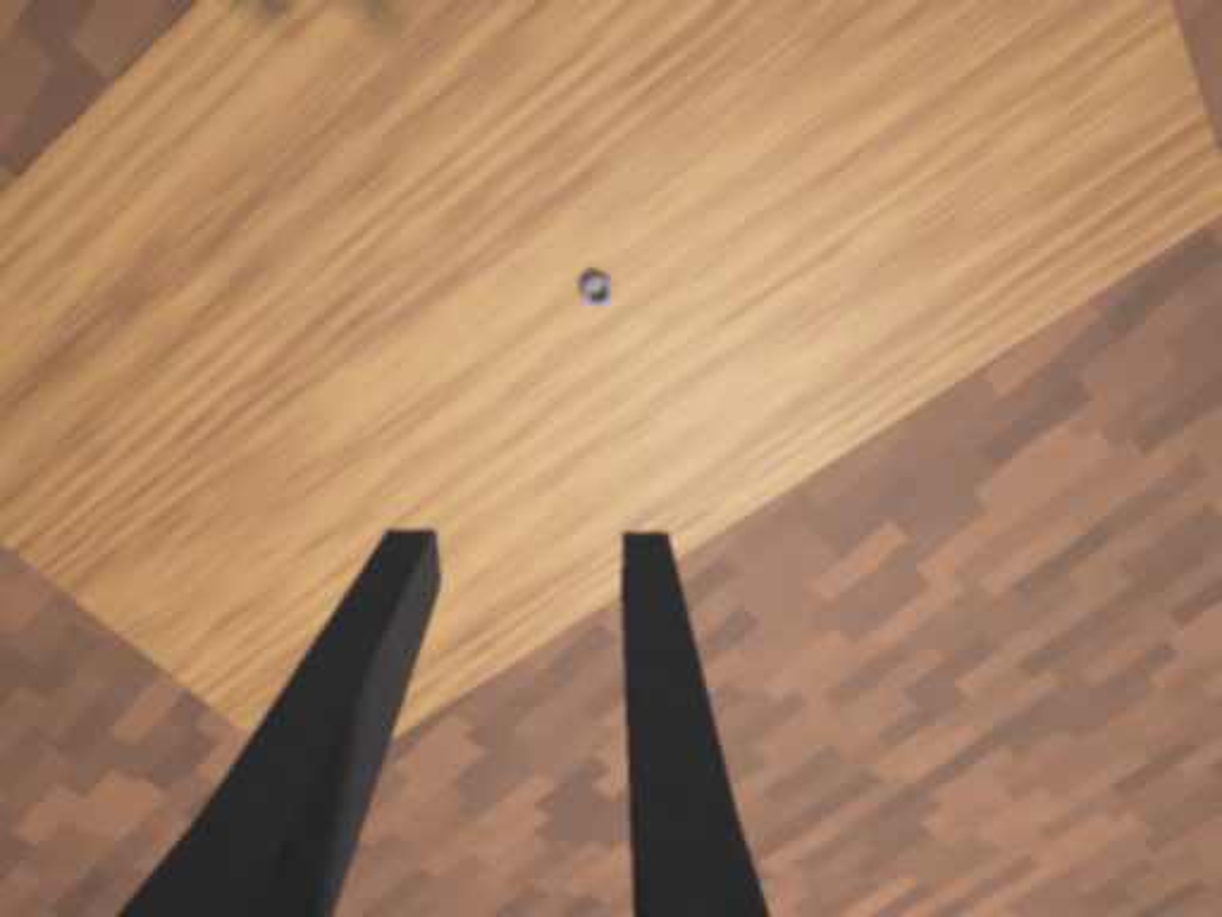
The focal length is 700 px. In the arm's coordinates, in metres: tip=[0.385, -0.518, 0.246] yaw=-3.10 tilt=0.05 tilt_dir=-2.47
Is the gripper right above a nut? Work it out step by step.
Nut: pixel (602, 299)
Where the gripper would land: (558, 292)
Error right in the picture: about 0.020 m
Error up in the picture: about -0.003 m
Picture right, in the arm's axes = (cos(yaw), sin(yaw)) = (cos(-3.10), sin(-3.10)) = (-0.999, -0.042)
Picture up, in the arm's axes = (-sin(yaw), cos(yaw)) = (0.042, -0.999)
Move = error right * picture right + error up * picture up = 0.020 * (-0.999, -0.042) + (-0.003) * (0.042, -0.999) = (-0.020, 0.002) m
Goal = tip + move = (0.385, -0.518) + (-0.020, 0.002) = (0.365, -0.516) m
Distance to move = sqrt((-0.020)^2 + 0.002^2) = 0.02010 m
Lined up (within 0.02 m)? 0.02010 >= 0.02, so no
